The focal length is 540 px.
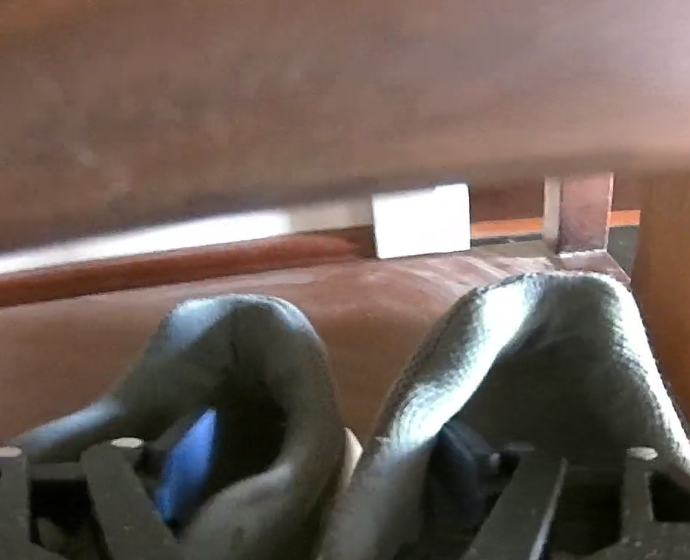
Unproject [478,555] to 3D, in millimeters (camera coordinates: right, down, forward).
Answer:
(17, 34, 62)

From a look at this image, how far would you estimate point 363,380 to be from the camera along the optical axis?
28.9 centimetres

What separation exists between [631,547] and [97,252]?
16.62 inches

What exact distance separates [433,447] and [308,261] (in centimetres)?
30.9

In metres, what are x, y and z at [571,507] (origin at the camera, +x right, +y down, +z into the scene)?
(0.037, 0.037, 0.080)

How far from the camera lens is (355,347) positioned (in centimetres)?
31.5

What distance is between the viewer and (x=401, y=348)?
307mm

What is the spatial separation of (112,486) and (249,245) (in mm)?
333

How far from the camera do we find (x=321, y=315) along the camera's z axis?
1.125 ft

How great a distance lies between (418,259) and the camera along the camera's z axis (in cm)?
38.7

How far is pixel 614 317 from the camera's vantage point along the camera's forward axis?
11.6 centimetres

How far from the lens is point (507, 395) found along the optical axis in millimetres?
127

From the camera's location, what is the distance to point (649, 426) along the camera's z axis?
105 mm

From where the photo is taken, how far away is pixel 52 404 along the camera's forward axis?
0.895 ft

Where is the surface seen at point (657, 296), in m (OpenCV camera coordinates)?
(0.175, 0.009, 0.276)

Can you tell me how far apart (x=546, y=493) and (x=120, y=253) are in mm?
391
